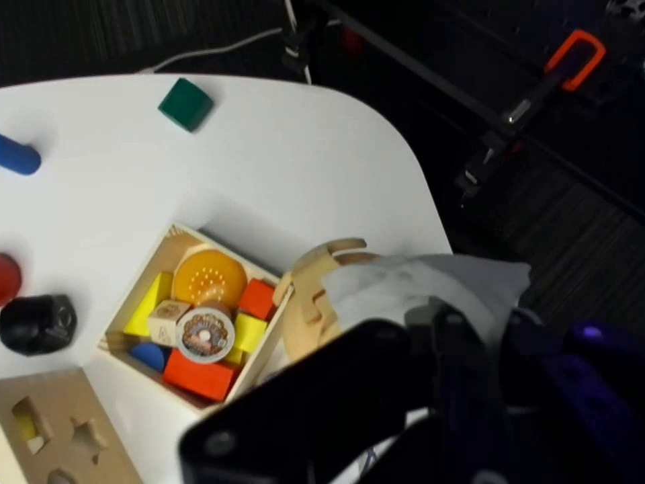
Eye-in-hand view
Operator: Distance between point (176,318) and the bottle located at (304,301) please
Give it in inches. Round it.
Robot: About 10 inches.
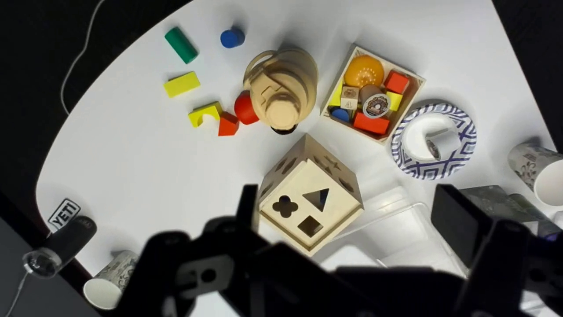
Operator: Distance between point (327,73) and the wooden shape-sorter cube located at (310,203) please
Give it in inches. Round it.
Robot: About 10 inches.
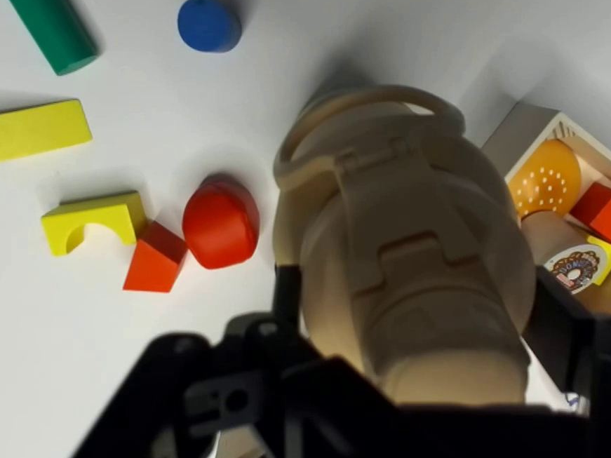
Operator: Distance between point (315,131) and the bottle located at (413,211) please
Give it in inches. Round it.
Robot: About 3 inches.
